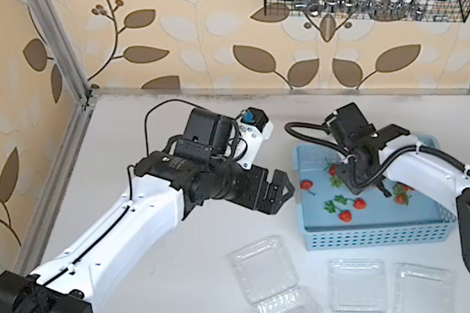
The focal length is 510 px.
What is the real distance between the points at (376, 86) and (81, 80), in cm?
72.1
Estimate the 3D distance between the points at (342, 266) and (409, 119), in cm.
44.7
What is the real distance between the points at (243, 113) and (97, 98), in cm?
64.2
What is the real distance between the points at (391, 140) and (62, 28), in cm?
79.4
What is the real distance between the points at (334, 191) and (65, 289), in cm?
66.1
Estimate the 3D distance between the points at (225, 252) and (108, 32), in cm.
57.2
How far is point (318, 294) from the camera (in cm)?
91.5
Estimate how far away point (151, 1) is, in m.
1.087
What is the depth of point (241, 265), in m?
0.949
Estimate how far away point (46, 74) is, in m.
1.143
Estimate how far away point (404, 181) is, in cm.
74.5
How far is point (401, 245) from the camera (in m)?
0.956
